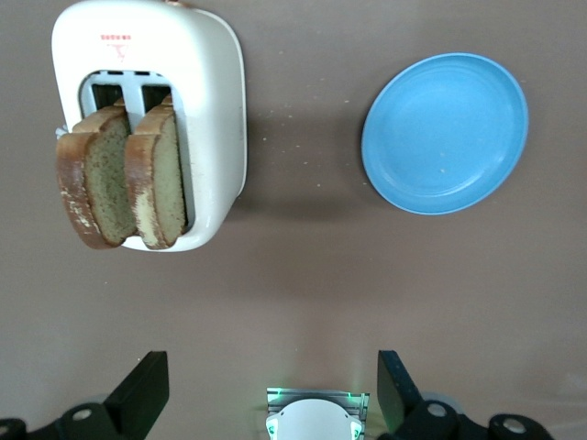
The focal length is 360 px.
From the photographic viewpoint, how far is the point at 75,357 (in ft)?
2.166

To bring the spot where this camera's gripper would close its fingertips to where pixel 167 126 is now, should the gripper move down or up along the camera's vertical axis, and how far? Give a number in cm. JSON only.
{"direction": "up", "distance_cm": 14.0}

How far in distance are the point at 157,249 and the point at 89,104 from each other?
0.446 feet

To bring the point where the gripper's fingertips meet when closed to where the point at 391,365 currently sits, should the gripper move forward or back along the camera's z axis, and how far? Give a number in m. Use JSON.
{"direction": "back", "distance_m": 0.031}

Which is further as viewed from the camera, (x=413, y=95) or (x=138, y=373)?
(x=413, y=95)

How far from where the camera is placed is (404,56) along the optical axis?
41.6cm

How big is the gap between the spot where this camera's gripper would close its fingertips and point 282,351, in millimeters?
498

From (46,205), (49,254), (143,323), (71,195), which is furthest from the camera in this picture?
(143,323)

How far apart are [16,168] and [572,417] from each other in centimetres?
104.6

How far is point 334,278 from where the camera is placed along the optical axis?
0.559 meters

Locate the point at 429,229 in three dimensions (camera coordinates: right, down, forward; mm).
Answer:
(193, 8, 516)

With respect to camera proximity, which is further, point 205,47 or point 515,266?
point 515,266

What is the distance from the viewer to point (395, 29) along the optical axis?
0.404 metres

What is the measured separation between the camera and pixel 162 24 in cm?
26.9

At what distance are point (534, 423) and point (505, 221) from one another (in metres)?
0.478

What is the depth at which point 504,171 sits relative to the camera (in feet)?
1.486

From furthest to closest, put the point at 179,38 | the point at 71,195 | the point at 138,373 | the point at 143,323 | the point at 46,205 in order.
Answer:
the point at 143,323
the point at 46,205
the point at 179,38
the point at 71,195
the point at 138,373

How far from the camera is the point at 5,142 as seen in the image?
478mm

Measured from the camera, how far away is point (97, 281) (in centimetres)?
57.8

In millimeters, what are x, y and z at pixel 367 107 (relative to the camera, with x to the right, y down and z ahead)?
(88, -145, 443)

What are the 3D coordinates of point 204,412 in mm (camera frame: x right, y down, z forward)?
(-189, 385, 719)

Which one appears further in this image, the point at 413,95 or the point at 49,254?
the point at 49,254

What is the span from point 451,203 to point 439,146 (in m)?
0.080

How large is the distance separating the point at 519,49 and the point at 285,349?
21.89 inches

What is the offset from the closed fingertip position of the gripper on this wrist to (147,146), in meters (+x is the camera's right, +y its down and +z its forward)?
(-0.095, -0.117, 0.085)

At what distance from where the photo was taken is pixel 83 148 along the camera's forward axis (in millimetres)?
249

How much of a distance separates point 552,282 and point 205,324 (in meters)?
0.565
